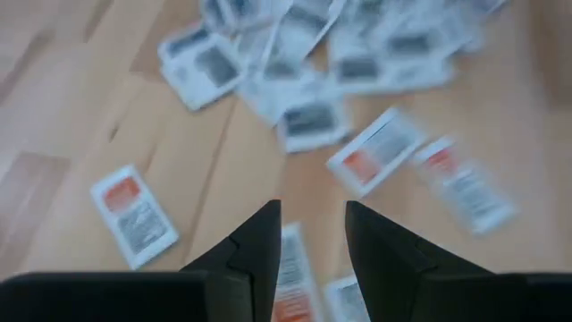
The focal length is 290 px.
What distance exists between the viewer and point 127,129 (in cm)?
20.5

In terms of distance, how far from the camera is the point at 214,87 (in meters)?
0.218

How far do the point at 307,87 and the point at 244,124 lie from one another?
0.056 metres

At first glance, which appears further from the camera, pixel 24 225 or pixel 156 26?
pixel 156 26

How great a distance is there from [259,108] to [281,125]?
0.022 meters

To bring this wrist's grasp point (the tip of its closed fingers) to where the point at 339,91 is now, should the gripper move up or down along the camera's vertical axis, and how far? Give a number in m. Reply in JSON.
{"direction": "up", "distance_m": 0.070}

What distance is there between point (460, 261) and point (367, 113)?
0.528 ft

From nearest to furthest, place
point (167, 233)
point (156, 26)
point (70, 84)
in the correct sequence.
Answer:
point (167, 233) → point (70, 84) → point (156, 26)

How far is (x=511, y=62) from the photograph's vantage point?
233 mm

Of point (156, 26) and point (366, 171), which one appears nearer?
point (366, 171)

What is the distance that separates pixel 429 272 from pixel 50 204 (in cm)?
21.8

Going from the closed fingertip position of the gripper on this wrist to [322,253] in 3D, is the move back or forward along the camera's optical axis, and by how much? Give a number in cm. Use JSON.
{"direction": "forward", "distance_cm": 6.5}

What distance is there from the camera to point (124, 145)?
200mm

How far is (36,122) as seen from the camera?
20.6cm

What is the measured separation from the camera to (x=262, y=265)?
2.70 inches

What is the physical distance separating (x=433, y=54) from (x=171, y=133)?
0.211 metres

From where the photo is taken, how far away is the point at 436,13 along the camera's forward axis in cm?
24.7

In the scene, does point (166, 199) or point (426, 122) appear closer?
point (166, 199)

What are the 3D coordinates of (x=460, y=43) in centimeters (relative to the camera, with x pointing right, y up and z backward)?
(14.1, 9.5, -23.5)

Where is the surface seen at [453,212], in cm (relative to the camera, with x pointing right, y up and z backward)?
(10.6, -3.3, -18.5)

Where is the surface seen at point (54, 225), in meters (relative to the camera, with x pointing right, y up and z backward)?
(-0.143, -0.040, -0.178)

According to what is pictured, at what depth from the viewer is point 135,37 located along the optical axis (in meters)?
0.239

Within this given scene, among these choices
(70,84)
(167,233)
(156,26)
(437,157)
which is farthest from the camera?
(156,26)

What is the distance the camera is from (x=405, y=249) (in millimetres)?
68

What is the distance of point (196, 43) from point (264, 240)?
209 millimetres

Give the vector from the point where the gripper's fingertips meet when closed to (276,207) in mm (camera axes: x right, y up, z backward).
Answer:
(-14, 3, 9)

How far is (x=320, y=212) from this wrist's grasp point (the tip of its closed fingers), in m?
0.077
